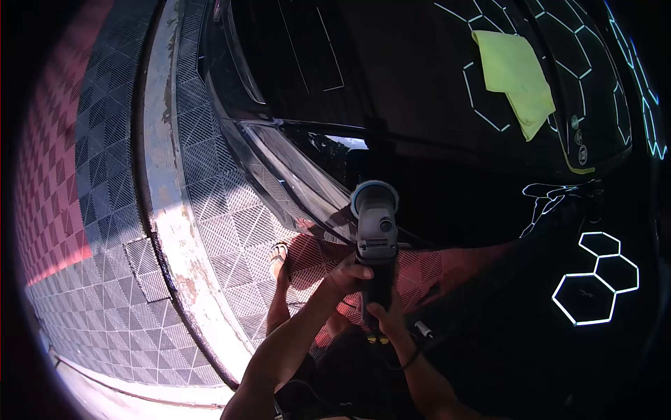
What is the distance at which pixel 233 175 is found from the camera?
0.963m

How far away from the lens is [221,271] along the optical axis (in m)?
0.991

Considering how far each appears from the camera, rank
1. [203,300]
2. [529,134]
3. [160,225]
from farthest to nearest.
[203,300], [160,225], [529,134]

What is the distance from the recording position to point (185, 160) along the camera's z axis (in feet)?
2.853

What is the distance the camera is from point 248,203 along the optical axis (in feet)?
3.277

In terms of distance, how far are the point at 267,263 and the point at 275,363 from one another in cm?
80.3

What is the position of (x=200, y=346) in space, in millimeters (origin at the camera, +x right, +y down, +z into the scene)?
(-1030, 975, 1024)

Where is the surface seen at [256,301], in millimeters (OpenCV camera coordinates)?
(-500, 520, 1056)

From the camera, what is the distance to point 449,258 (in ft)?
4.652

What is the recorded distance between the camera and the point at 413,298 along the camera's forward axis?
4.369ft

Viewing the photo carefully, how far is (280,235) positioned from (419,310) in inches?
43.18

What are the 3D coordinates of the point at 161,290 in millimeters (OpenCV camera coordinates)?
(-1115, 495, 869)

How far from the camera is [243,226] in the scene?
3.301ft

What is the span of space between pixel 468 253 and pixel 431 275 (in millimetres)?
431

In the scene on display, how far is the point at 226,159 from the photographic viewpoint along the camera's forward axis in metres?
0.931

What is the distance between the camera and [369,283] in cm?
35.6

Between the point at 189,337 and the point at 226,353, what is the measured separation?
0.286 metres

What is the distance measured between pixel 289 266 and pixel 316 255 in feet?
0.507

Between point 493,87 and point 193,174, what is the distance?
1223 mm

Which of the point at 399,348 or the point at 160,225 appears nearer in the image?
the point at 399,348

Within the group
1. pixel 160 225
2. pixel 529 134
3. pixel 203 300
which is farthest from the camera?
pixel 203 300

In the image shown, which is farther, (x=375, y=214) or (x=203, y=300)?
(x=203, y=300)
